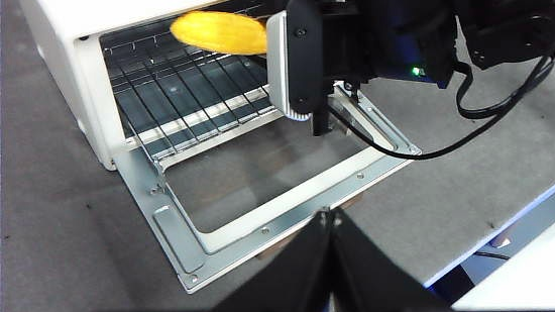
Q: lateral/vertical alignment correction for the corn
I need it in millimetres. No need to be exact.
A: 87 mm to the left; 17 mm up
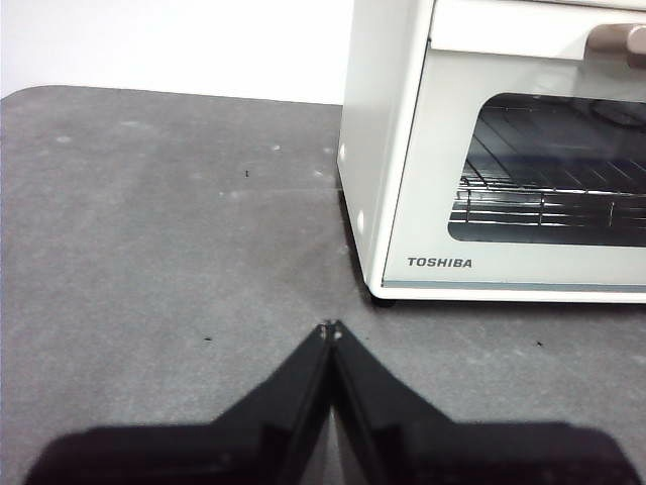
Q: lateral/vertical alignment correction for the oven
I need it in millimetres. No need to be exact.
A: 55 mm to the right; 33 mm up
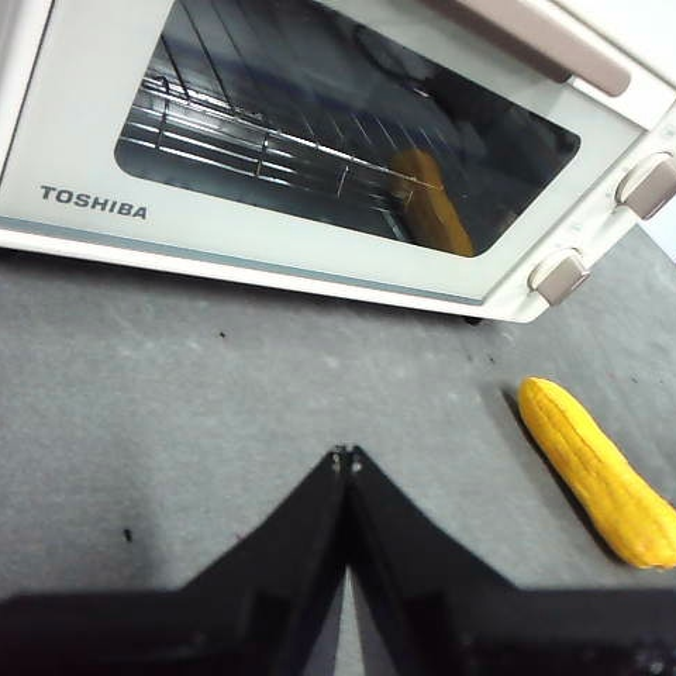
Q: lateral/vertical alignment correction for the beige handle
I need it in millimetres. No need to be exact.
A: 61 mm to the right; 95 mm up
